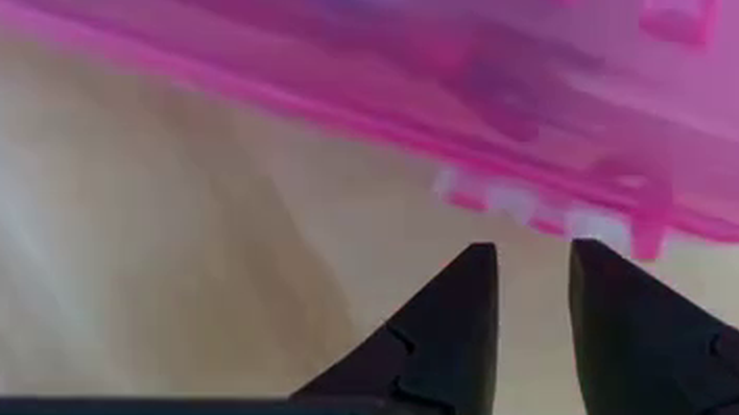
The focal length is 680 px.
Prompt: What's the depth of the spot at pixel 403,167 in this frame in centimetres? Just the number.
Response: 13.8

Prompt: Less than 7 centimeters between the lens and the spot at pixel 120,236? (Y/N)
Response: N

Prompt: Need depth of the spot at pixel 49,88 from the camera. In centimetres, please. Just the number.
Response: 13.8

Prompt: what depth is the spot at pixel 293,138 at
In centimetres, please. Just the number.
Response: 13.8

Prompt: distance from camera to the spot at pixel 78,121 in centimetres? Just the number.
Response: 13.8

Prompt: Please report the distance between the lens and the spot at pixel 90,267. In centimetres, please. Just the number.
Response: 13.6

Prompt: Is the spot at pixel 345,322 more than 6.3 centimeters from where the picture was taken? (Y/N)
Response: Y

